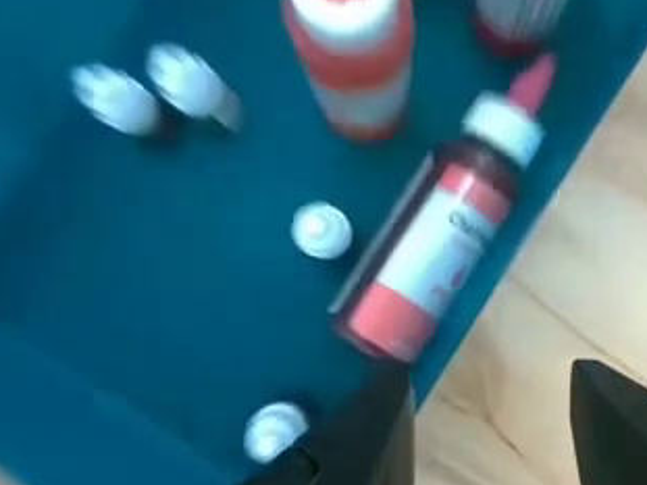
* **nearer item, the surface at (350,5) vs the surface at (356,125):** the surface at (350,5)
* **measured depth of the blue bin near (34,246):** 26.8 cm
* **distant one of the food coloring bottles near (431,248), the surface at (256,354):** the surface at (256,354)
